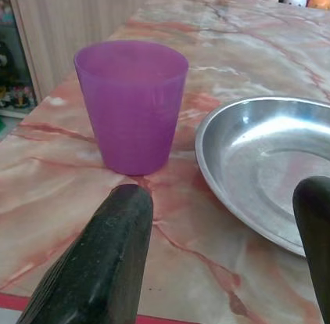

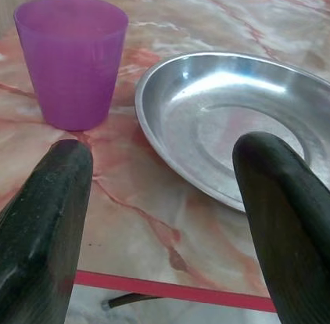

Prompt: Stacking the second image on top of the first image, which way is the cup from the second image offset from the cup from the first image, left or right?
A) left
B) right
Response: A

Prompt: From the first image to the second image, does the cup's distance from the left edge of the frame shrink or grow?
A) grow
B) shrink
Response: B

